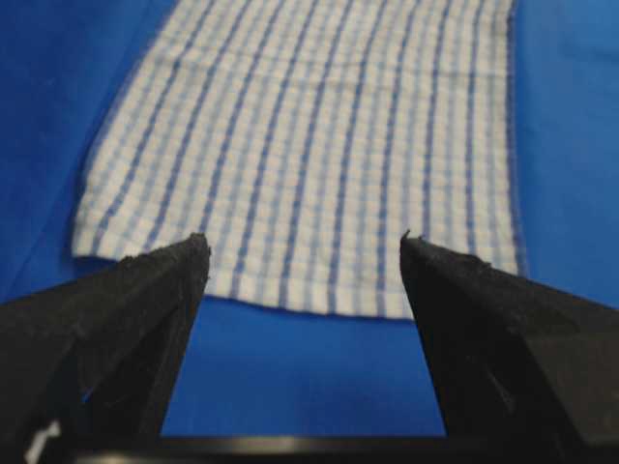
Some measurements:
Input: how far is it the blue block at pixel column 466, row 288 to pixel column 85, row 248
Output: no blue block in this image
Input: Pixel column 478, row 33 — depth?
Output: 47.3 centimeters
Input: Where in the image can you see the towel?
Output: column 309, row 145
Input: Which is nearer in depth, pixel column 492, row 296 or pixel column 442, row 231?
Output: pixel column 492, row 296
